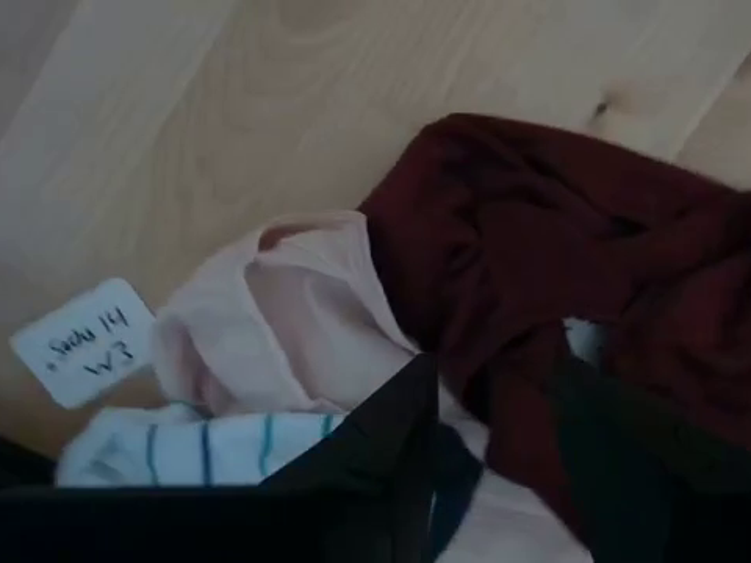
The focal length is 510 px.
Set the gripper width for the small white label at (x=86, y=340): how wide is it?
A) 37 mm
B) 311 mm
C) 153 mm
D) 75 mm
A
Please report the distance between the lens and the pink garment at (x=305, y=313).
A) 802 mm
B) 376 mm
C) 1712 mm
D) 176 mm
D
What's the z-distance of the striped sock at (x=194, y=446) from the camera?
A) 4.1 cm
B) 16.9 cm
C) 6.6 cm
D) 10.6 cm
B
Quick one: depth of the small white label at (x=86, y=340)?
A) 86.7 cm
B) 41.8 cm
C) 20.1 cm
C
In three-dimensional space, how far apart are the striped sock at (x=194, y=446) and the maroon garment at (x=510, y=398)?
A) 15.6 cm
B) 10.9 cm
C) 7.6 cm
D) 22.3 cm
B
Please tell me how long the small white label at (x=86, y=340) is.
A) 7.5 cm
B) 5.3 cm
B
